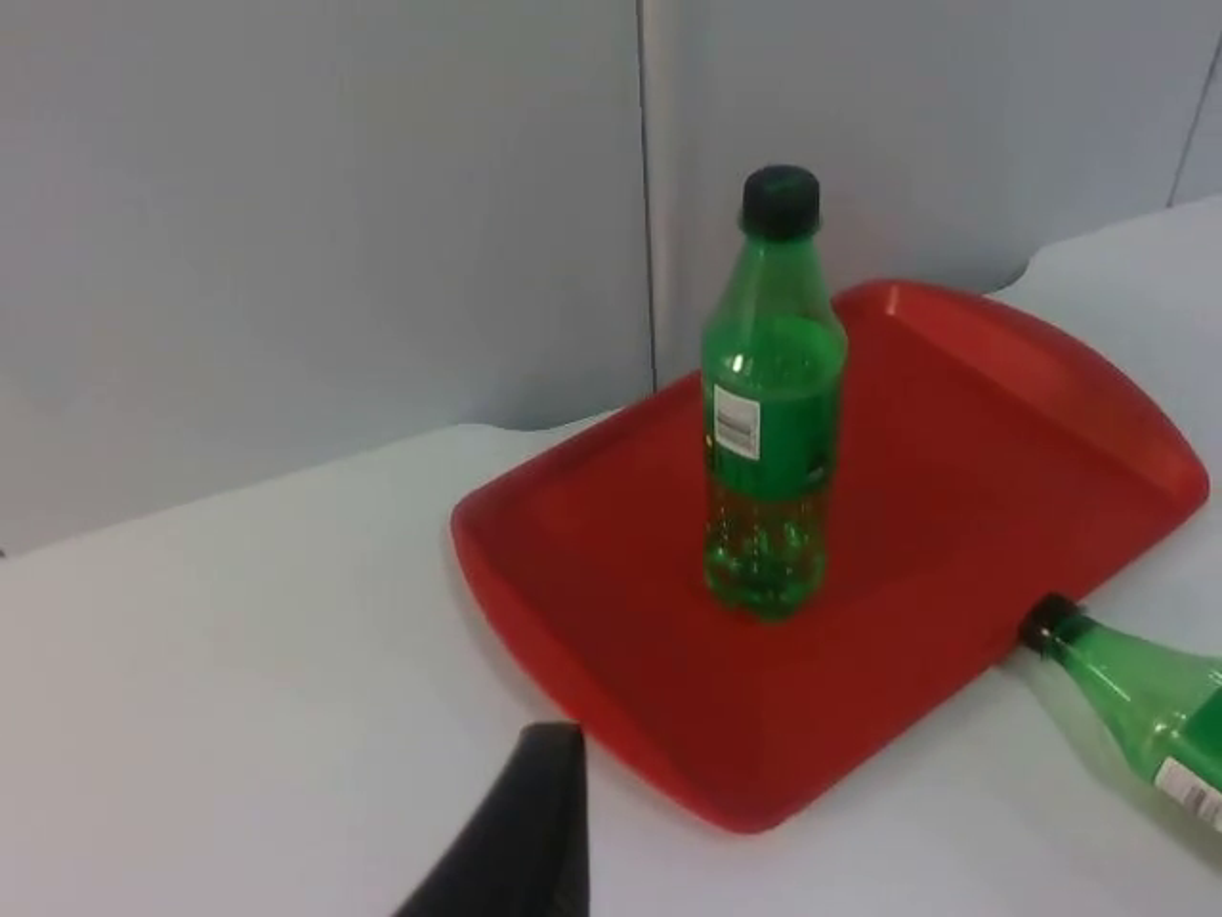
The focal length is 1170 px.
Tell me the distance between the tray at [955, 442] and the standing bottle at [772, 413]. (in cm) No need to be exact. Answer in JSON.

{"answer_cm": 24}

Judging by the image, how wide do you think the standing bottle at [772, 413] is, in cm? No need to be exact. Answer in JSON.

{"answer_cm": 6}

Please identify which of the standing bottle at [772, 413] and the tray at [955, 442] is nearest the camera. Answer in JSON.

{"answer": "standing bottle"}

